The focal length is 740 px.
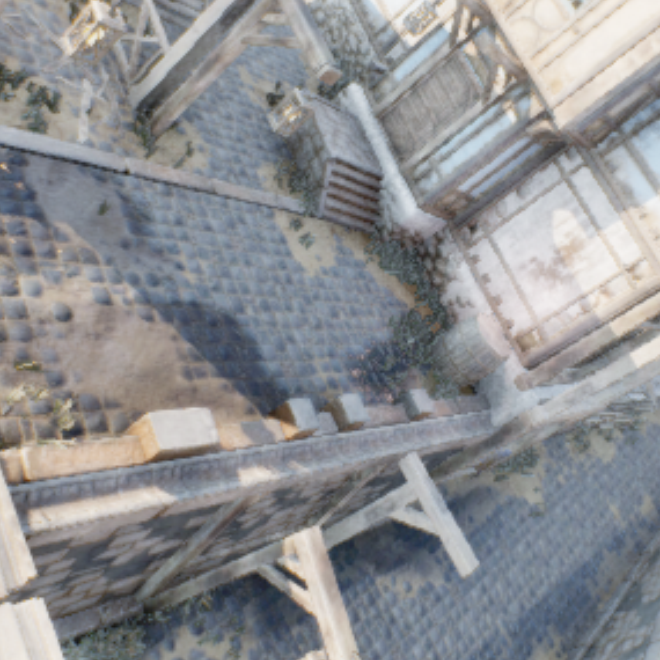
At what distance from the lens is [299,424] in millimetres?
8919

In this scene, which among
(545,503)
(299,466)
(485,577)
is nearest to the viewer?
(299,466)

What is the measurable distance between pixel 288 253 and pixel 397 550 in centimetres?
642

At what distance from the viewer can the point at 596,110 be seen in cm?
1137

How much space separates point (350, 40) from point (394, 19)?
1171mm

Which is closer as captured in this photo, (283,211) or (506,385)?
(283,211)

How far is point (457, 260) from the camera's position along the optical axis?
13770mm

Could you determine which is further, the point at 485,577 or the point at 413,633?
the point at 485,577

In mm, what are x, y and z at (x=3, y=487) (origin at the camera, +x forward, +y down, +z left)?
(6251, 1187, 2490)

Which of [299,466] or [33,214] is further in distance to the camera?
[299,466]

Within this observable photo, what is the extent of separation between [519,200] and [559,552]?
8713mm

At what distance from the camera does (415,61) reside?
1385 centimetres

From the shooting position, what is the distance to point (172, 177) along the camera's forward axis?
10.3 metres

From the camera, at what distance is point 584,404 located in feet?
46.3

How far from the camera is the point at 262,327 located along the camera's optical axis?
10060 mm

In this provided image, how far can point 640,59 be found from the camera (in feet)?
35.1

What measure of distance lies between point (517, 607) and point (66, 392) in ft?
37.9

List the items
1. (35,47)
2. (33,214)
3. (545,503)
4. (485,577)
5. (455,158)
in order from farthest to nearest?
(545,503) > (485,577) > (455,158) > (35,47) > (33,214)

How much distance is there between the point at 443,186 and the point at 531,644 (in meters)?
9.46

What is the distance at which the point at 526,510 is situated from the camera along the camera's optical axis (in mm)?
17207

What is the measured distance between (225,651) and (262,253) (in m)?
5.70

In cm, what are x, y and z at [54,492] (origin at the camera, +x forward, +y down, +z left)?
(681, 134, 230)

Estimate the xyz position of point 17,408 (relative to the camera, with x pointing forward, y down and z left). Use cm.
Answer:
(702, 65, 271)
